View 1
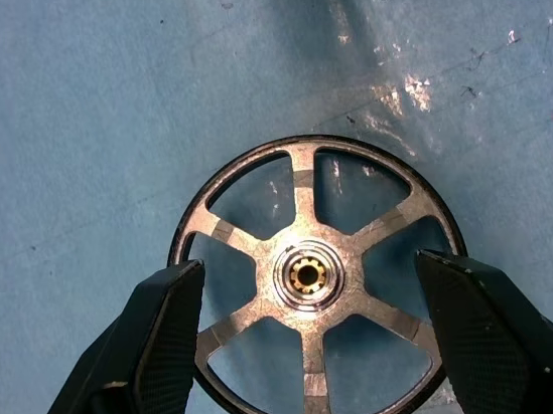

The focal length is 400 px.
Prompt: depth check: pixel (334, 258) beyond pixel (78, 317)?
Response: No.

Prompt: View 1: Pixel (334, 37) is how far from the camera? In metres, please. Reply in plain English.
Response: It's roughly 0.13 m from the lens.

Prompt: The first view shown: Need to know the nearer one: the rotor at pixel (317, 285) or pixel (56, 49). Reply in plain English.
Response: That's the rotor at pixel (317, 285).

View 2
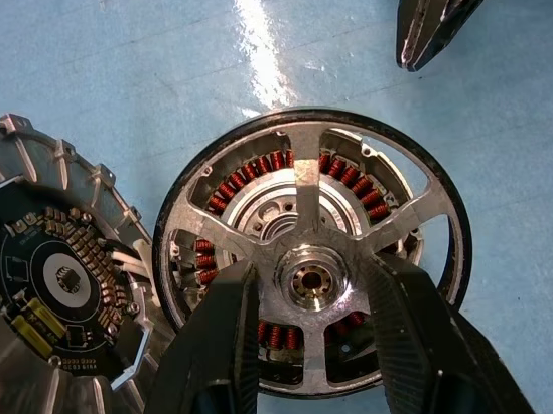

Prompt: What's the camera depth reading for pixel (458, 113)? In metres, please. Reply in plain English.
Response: About 0.18 m from the camera.

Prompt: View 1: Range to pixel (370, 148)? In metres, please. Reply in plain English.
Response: Looks like 0.12 m.

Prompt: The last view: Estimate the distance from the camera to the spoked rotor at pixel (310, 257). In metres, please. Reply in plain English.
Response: 0.10 m from the camera.

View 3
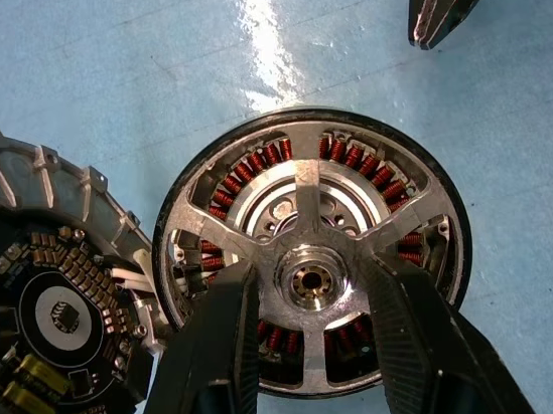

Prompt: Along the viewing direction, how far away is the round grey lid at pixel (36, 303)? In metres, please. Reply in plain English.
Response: It's about 0.10 m away.

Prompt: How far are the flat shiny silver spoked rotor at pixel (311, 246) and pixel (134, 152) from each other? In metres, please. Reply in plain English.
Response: approx 0.13 m

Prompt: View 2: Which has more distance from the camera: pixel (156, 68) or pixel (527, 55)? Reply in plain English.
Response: The farther one is pixel (156, 68).

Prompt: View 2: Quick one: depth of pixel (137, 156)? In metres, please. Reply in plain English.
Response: About 0.21 m from the camera.

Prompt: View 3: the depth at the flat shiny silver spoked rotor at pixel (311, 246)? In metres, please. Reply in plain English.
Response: It's roughly 0.10 m from the lens.

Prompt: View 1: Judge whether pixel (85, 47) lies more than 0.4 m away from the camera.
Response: No.

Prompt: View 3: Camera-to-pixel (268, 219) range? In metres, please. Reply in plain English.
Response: Around 0.11 m.

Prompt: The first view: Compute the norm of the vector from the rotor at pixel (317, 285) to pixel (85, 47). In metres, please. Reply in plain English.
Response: They're about 0.13 m apart.

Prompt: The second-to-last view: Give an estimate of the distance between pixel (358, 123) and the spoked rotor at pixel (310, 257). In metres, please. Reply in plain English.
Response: Estimated: 0.03 m.

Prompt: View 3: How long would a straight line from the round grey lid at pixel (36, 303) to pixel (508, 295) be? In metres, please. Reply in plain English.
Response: Straight line: 0.16 m.

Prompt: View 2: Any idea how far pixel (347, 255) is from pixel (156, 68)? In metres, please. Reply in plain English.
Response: The distance is about 0.17 m.

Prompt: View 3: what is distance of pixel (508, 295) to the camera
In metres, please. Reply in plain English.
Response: About 0.15 m.

